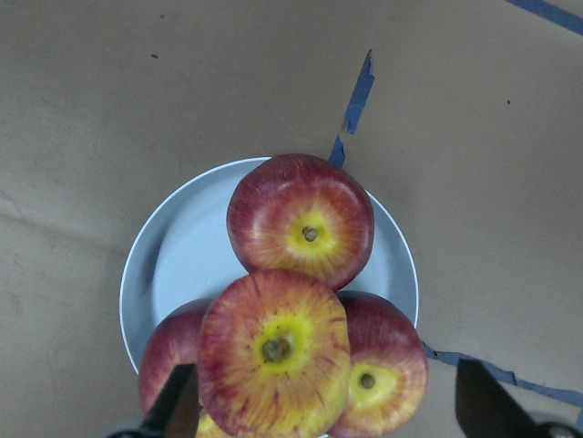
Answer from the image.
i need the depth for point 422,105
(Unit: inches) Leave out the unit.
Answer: 10.8
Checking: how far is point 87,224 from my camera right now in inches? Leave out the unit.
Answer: 10.4
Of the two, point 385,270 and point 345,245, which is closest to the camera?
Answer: point 345,245
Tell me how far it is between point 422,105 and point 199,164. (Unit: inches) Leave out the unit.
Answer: 5.8
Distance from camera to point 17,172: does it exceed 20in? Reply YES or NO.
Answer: NO
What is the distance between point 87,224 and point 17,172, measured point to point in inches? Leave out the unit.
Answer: 2.0
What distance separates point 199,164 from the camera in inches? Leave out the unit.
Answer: 10.5
